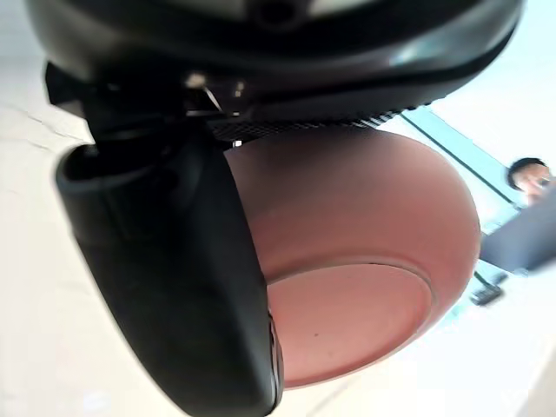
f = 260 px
Query: is the spot at pixel [322, 237] behind the spot at pixel [440, 90] depth-wise
Reply YES or NO.
Result: YES
Query: Okay, how far behind the spot at pixel [164, 380] does the spot at pixel [390, 161] sit, in millimeters? A rough figure will do.
Result: About 23 millimetres
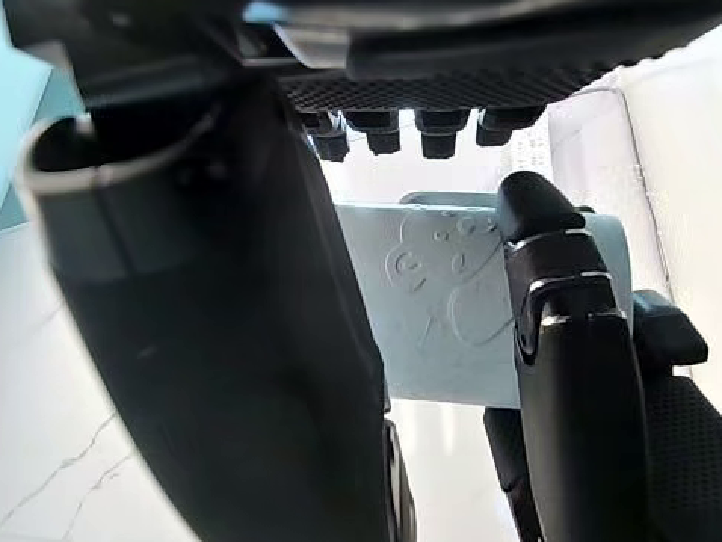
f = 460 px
Query: is the spot at pixel [373, 440] behind the spot at pixel [494, 316] depth-wise
Reply YES or NO.
Result: NO
Query: Okay, how far behind the spot at pixel [351, 369] does the spot at pixel [437, 332] sit, in millimeters? A rough figure will do.
Result: About 79 millimetres
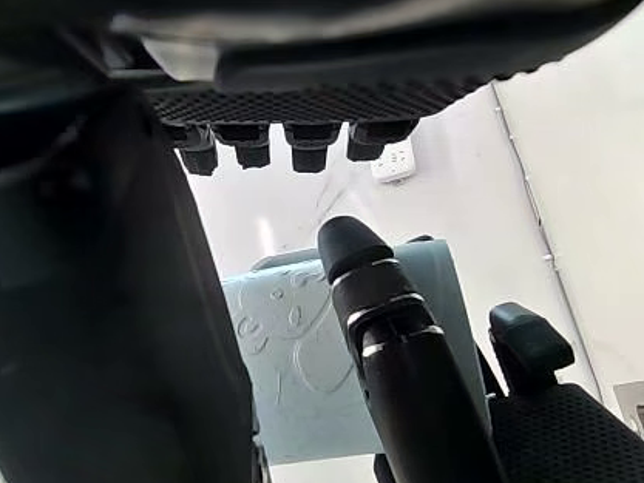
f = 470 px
Query: is the spot at pixel [437, 212] behind the spot at pixel [406, 337] depth-wise
Reply YES or NO.
Result: YES
Query: Okay, how far behind the spot at pixel [385, 264] does the spot at pixel [606, 241] sit, in millimeters? A rough figure will do.
Result: About 509 millimetres
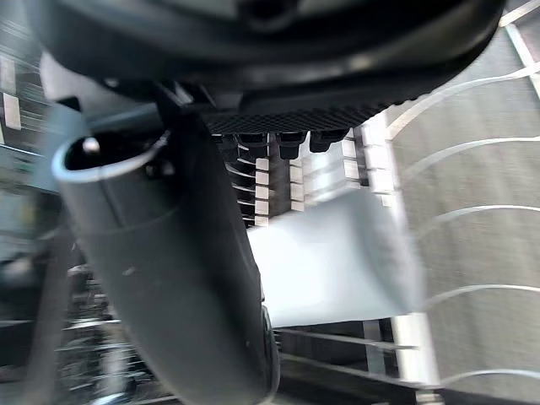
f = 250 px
Query: is the spot at pixel [472, 68] behind the spot at pixel [189, 320] depth-wise
Reply YES or NO.
Result: YES
